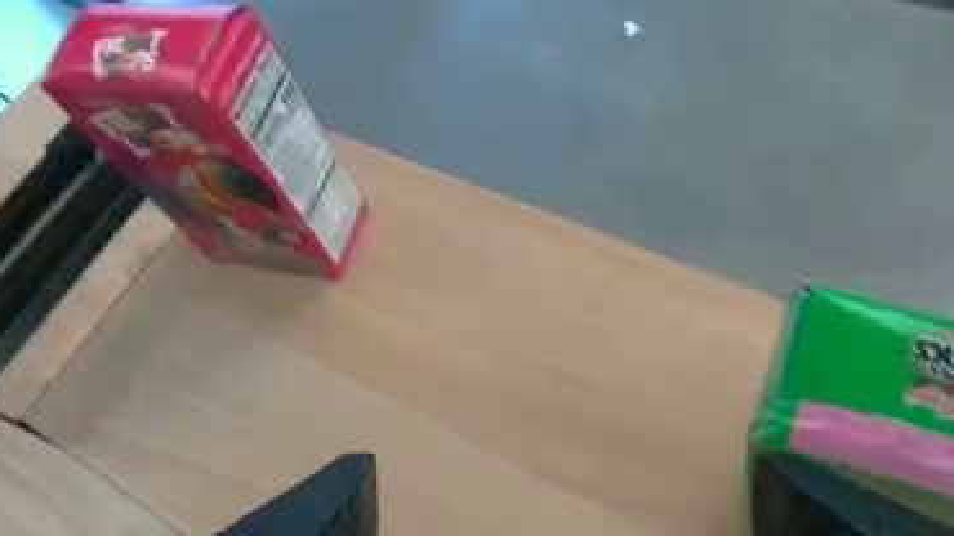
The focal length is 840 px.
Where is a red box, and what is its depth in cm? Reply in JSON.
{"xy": [166, 78], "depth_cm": 28.0}
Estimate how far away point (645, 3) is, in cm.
183.2
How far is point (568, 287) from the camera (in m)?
0.350
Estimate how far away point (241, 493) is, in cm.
33.9
